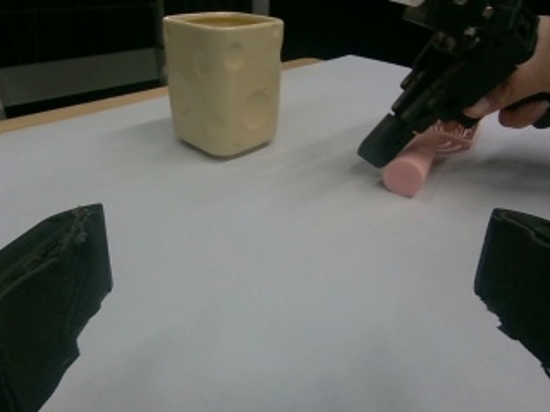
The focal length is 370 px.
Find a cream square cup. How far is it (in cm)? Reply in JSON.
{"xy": [224, 45], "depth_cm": 27.8}
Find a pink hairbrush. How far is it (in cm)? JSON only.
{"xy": [446, 139], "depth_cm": 34.8}
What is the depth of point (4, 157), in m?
0.332
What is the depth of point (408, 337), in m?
0.185
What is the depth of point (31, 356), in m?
0.064
